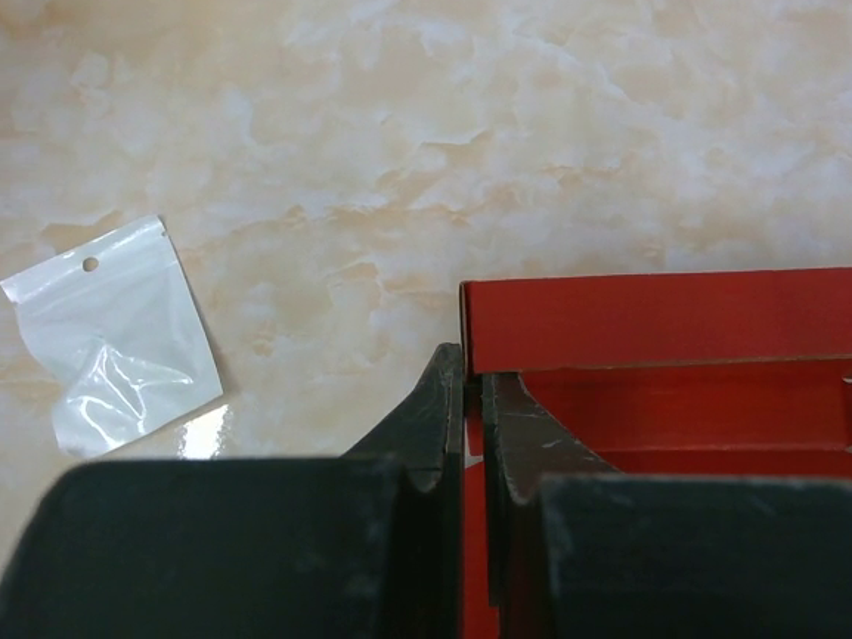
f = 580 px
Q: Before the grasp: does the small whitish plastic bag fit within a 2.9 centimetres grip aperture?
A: Nope.
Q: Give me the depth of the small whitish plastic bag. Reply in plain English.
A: The range from the camera to the small whitish plastic bag is 21.1 centimetres.
